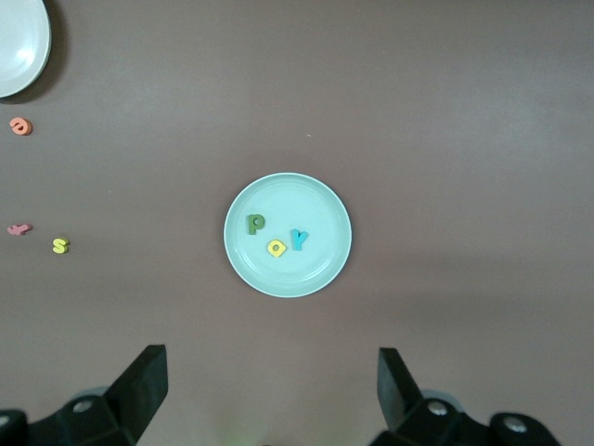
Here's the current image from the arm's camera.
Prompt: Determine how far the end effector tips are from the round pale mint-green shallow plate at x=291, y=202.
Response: About 16.4 in

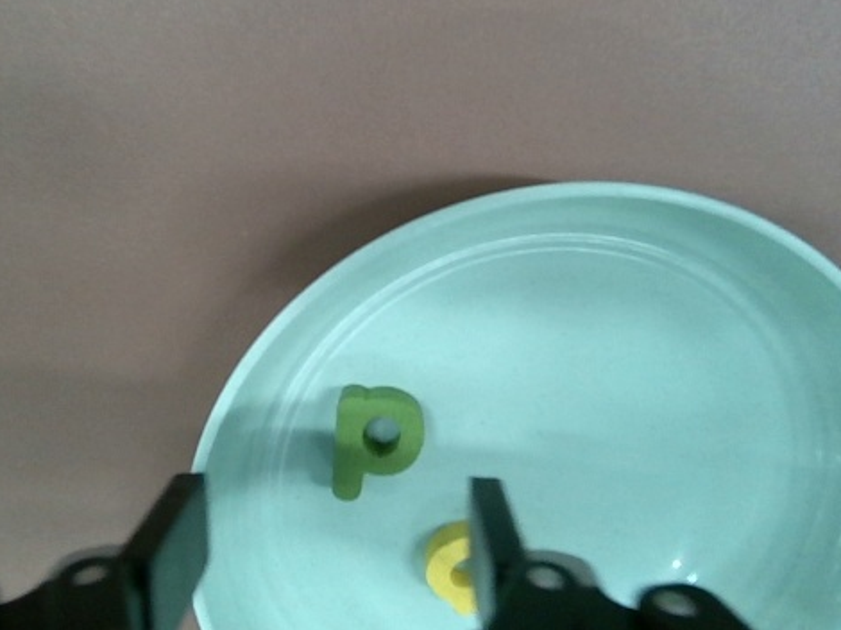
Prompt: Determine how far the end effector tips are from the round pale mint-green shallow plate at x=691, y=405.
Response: About 4.1 in

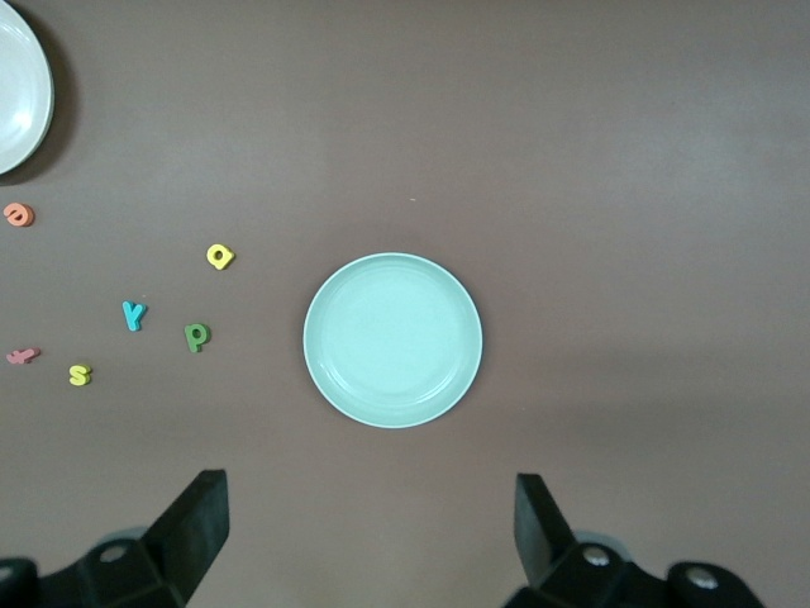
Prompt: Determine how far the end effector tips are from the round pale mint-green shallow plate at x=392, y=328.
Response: About 15.7 in

